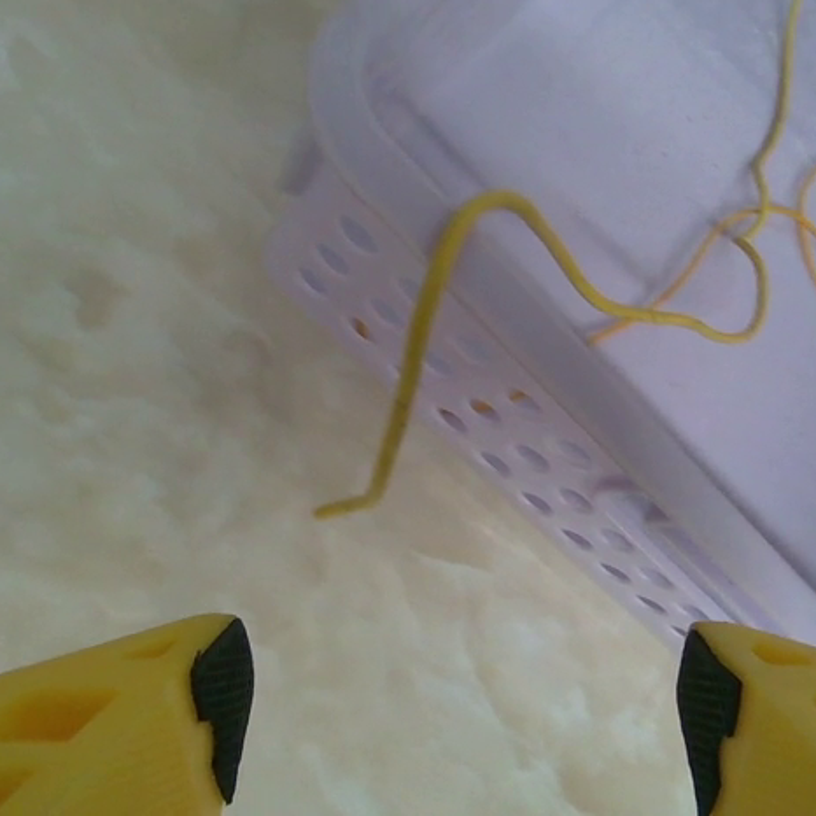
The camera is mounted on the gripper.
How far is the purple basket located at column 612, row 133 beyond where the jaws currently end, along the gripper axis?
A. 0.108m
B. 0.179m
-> B
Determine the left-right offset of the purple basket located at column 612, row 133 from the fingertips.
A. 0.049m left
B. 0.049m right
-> B
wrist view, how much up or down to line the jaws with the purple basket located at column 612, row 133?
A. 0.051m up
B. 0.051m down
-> A
